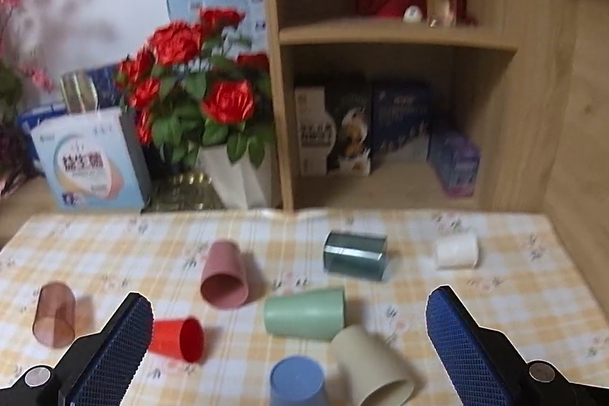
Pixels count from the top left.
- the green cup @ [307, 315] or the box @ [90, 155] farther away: the box
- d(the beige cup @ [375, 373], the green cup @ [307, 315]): 5 inches
